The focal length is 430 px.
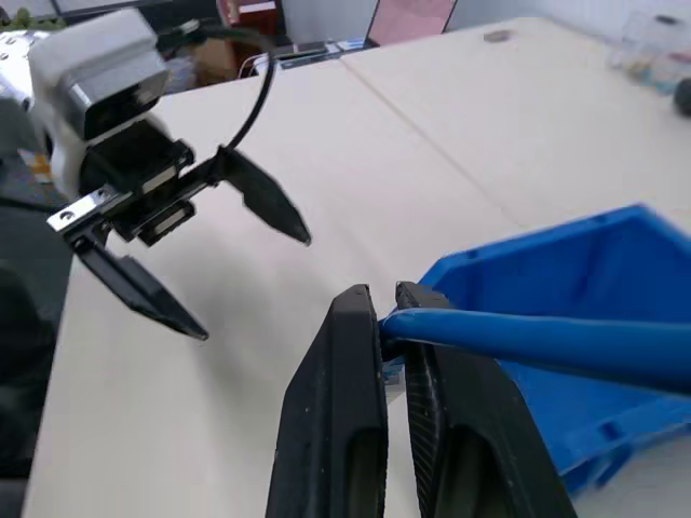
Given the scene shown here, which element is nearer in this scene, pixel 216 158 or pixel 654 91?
pixel 216 158

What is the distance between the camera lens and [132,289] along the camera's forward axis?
20.7 cm

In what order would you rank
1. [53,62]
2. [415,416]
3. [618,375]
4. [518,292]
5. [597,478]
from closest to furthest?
1. [618,375]
2. [415,416]
3. [53,62]
4. [597,478]
5. [518,292]

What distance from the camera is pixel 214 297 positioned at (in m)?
0.339

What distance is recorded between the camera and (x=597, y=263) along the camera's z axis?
266 mm

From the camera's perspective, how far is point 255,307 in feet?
1.083

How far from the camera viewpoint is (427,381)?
6.6cm

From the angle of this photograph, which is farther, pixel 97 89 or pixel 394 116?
pixel 394 116

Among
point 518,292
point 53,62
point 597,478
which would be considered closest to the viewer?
point 53,62

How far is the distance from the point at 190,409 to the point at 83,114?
187 mm

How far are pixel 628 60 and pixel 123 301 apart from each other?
69.8 centimetres

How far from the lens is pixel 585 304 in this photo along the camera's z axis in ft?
0.935

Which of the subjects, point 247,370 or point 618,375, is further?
point 247,370

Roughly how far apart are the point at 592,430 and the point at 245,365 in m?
0.207

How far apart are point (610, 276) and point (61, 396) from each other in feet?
1.237

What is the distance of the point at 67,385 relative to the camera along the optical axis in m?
0.294

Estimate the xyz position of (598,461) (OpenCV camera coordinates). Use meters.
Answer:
(0.110, 0.086, 0.180)

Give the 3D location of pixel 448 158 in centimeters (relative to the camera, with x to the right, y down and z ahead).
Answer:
(12.0, -11.2, 47.1)

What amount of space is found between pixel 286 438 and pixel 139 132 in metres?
0.201

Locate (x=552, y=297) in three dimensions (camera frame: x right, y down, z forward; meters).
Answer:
(0.137, 0.025, 0.274)

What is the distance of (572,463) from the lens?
0.166 metres

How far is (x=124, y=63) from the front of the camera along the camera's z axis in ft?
0.557
